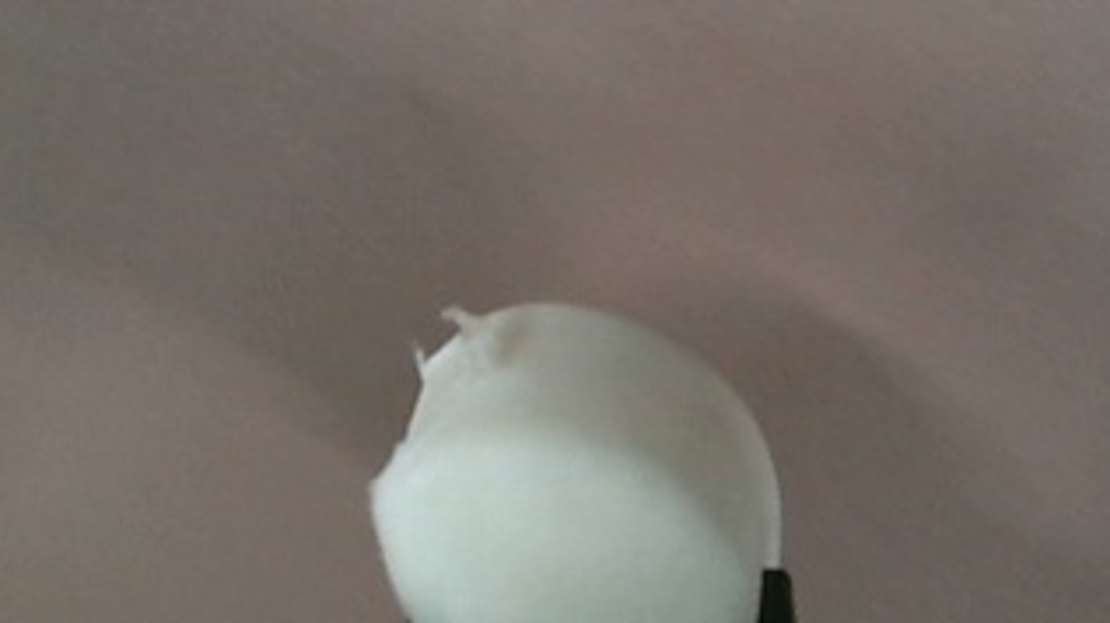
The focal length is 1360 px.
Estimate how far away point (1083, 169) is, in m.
0.205
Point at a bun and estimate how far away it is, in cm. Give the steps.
Pixel: (576, 593)
Endpoints: (404, 612), (754, 612)
Apparent size = 754 - 404 = 350 px
Physical size ≈ 3.6 cm
Depth = focal length * physical size / apparent size = 1360 * 3.6 / 350 = 14.0 cm
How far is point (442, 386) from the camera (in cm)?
14.8
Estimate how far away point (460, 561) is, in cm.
13.4
